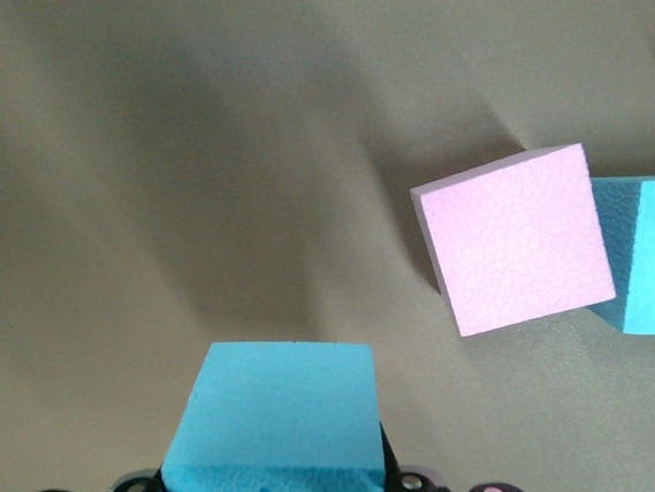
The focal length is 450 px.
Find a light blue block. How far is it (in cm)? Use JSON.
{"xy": [639, 207], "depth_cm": 16.1}
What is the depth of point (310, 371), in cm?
14.7
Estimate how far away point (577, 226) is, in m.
0.163
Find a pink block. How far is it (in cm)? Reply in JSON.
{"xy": [511, 225], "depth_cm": 16.6}
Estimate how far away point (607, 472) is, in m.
0.248
